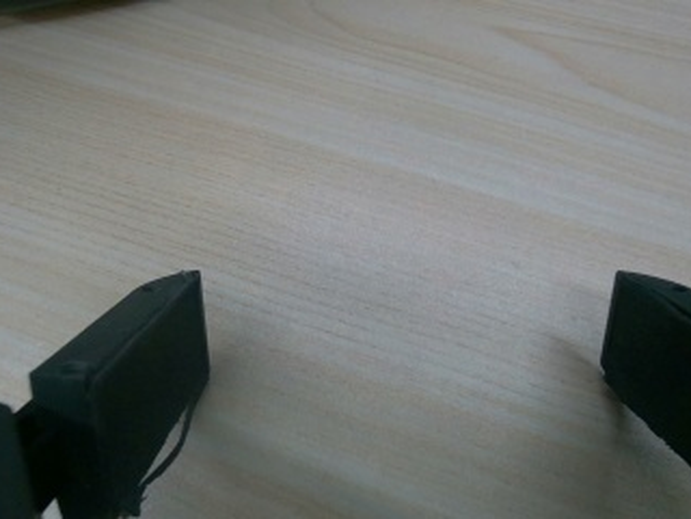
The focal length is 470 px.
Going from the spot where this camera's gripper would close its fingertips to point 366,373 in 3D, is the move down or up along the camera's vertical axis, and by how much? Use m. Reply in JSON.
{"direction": "down", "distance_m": 0.018}

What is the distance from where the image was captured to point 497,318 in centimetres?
10.7

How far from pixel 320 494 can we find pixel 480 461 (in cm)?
3.2

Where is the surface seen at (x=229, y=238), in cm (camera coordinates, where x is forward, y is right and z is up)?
(11.9, -2.9, 0.5)

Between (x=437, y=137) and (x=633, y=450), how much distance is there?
0.297ft

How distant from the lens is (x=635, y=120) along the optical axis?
0.136 m

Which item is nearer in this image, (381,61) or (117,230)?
(117,230)

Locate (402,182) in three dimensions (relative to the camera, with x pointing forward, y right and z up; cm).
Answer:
(12.6, 1.6, 2.1)

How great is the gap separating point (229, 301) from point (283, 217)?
0.026 meters

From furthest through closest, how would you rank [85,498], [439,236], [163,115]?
[163,115] > [439,236] > [85,498]

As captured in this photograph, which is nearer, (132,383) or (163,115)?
(132,383)

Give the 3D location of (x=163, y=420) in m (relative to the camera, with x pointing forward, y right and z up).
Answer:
(0.073, -0.028, -0.025)

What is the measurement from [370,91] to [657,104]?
0.088 metres

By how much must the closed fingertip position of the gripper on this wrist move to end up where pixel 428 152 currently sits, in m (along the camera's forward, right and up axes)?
(0.019, 0.010, 0.036)

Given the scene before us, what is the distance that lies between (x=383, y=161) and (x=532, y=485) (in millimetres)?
86

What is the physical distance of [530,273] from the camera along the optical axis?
0.369 ft

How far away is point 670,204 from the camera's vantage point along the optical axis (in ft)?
0.398

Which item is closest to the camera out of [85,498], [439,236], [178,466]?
[85,498]

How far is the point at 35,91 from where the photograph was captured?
0.146 m

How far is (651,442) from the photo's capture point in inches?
3.68

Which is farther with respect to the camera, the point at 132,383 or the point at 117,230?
the point at 117,230

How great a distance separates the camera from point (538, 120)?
136mm

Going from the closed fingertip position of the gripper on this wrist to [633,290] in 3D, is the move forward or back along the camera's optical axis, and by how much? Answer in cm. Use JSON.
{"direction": "back", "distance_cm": 3.5}

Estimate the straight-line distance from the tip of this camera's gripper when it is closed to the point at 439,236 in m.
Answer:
0.017

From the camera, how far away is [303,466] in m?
0.094

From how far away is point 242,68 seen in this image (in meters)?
0.149

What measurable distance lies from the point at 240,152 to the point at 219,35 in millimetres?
52
